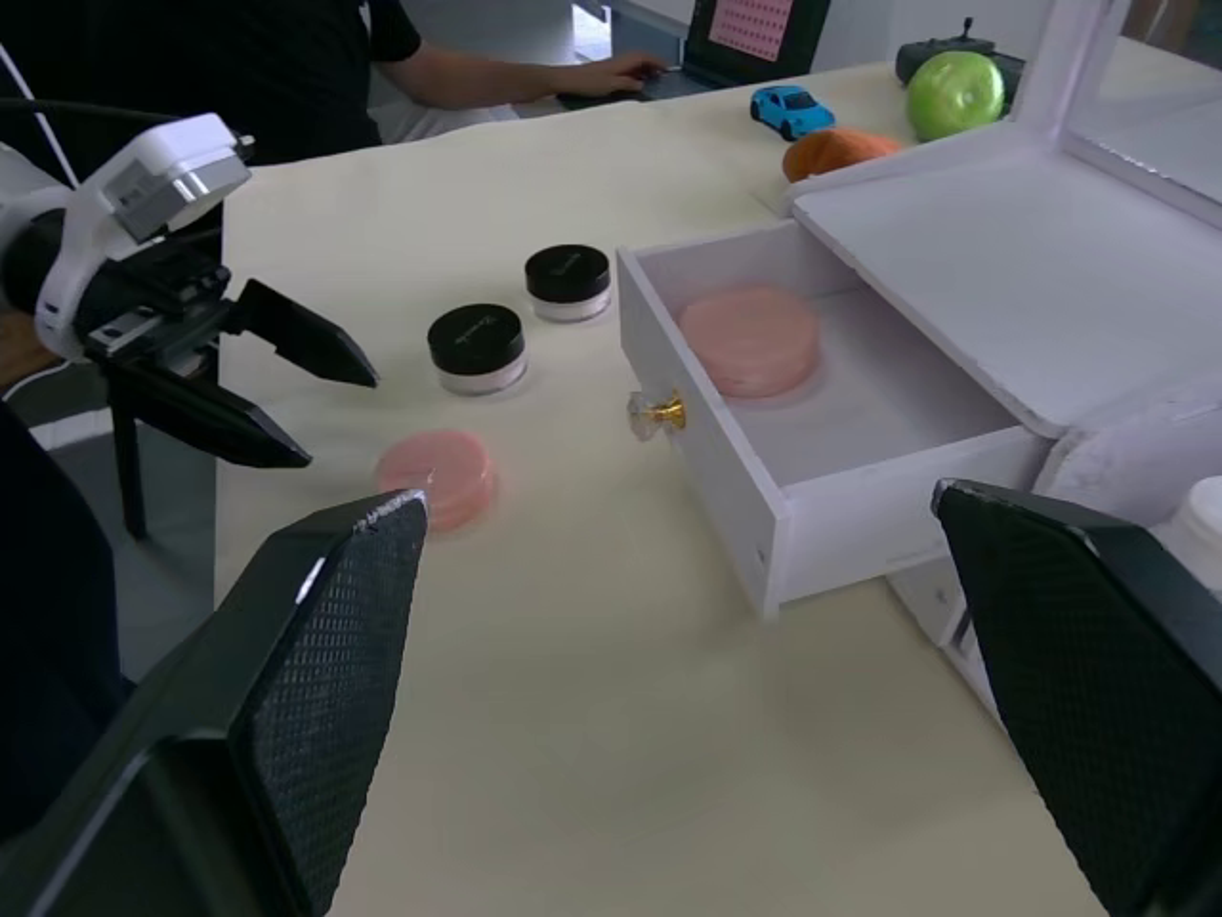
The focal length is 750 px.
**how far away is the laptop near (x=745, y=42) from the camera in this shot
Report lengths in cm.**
It's 105 cm away.

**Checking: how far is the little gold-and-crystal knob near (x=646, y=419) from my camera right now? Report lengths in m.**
Estimated at 0.26 m.

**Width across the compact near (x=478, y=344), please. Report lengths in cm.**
Best guess: 5 cm.

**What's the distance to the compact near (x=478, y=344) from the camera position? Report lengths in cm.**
Its depth is about 41 cm.

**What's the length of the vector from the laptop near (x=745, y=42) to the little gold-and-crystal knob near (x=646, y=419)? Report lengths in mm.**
It comes to 982 mm.

